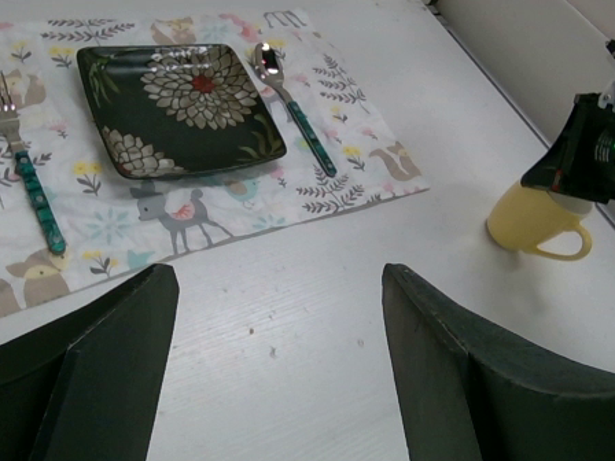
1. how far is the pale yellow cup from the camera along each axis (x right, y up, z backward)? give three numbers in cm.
25.6, -0.3, -59.7
